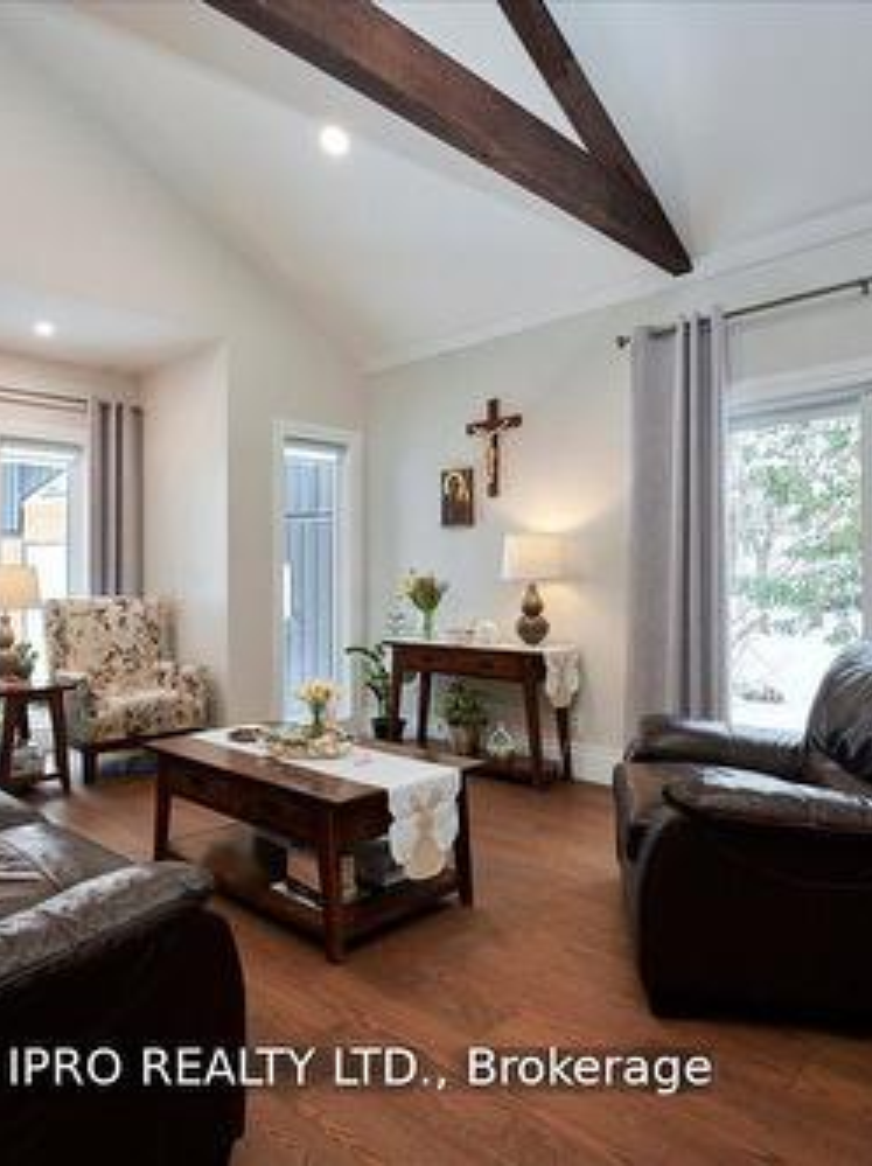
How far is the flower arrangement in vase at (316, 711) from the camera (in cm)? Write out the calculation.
Endpoints: (317, 678), (317, 737)
True size ~ 21.6 cm
Apparent size = 737 - 678 = 59 px
Focal length ~ 810 px
Depth = focal length * true size / apparent size = 810 * 21.6 / 59 = 296.5 cm
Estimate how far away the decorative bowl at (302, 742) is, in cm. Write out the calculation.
Endpoints: (263, 746), (351, 742)
True size ~ 32.5 cm
Apparent size = sqrt((351 - 263)**2 + (746 - 742)**2) = 88 px
Depth = focal length * true size / apparent size = 810 * 32.5 / 88 = 299.1 cm
